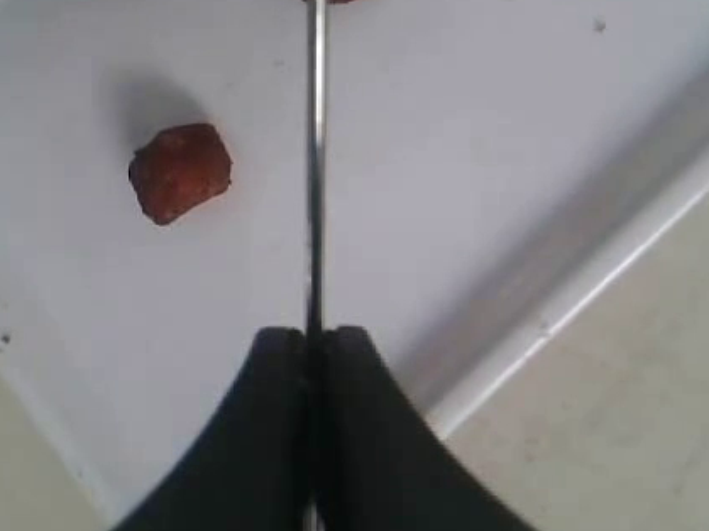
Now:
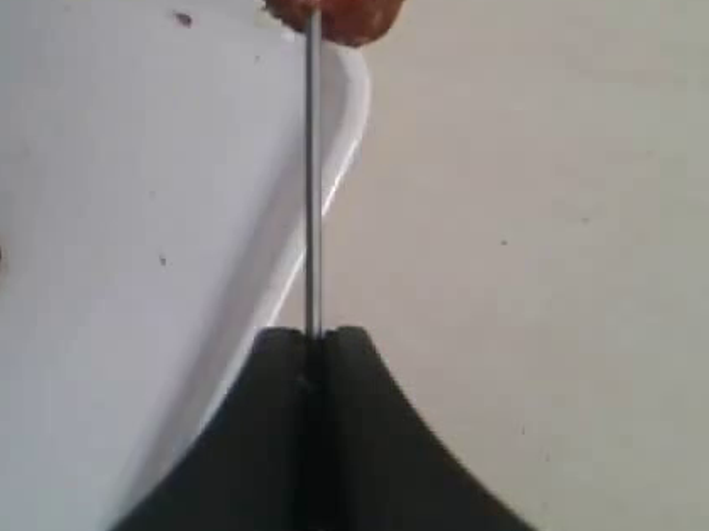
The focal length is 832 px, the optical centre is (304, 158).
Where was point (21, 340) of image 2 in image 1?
[380, 73]
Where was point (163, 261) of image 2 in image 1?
[609, 26]
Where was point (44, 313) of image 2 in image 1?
[421, 49]
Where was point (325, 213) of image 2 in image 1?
out of view
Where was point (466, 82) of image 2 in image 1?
out of view
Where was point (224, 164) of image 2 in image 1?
out of view
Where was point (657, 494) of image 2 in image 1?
out of view
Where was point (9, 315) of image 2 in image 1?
[372, 39]
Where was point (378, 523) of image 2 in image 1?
on the gripper
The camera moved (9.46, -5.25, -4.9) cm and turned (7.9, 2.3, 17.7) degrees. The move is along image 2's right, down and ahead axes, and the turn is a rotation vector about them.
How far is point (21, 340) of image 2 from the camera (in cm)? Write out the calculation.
In image 1: (380, 73)
Lens distortion: small
With the camera's turn undone = (380, 73) rotated by (-7.9, -2.3, -17.7) degrees = (335, 172)
Parallax in x = 335 - 21 = 314 px
Pixels from centre = 335 - 304 = 31 px
Depth = (focal length * move right - pixels from centre * move ahead) / parallax = (832 * 9.46 - 31 * (-4.9)) / 314 = (7870.72 - (-151.9)) / 314 = 8022.62 / 314 = 25.5 cm
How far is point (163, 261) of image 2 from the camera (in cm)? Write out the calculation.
In image 1: (609, 26)
Lens distortion: small
With the camera's turn undone = (609, 26) rotated by (-7.9, -2.3, -17.7) degrees = (531, 63)
Parallax in x = 531 - 163 = 368 px
Pixels from centre = 531 - 304 = 227 px
Depth = (focal length * move right - pixels from centre * move ahead) / parallax = (832 * 9.46 - 227 * (-4.9)) / 368 = (7870.72 - (-1112.3)) / 368 = 8983.02 / 368 = 24.4 cm
